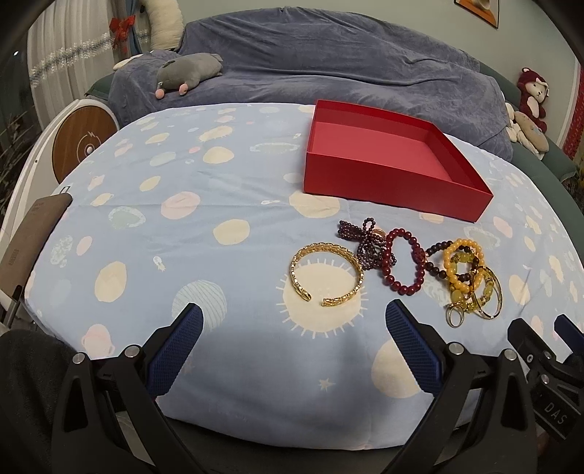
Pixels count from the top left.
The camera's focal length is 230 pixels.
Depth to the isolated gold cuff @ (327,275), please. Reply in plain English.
From where the picture was taken, the isolated gold cuff @ (327,275) is about 17.9cm away.

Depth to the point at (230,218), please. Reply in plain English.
From where the picture was taken, the point at (230,218) is about 21.7cm away.

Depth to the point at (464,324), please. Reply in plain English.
From where the picture was taken, the point at (464,324) is about 14.4cm away.

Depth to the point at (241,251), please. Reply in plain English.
From where the picture was taken, the point at (241,251) is about 19.1cm away.

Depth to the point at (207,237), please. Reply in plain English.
From where the picture was taken, the point at (207,237) is about 20.0cm away.

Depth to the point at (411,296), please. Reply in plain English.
From where the picture was taken, the point at (411,296) is about 16.6cm away.

